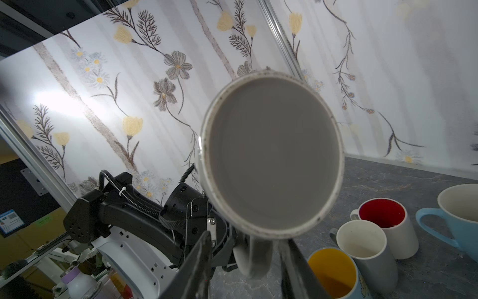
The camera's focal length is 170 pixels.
Judging by the photo, are the gripper fingertips left of the white mug at <382, 211> or right of it?

left

Judging by the camera view, is the yellow-lined butterfly mug at <334, 267> farther away than 20 centimetres from the gripper's fingertips, straight-line? Reply YES or NO.

YES

On the screen, which way vertically is the white mug at <382, 211> from the yellow-lined butterfly mug at <334, 267>? Up or down?

up

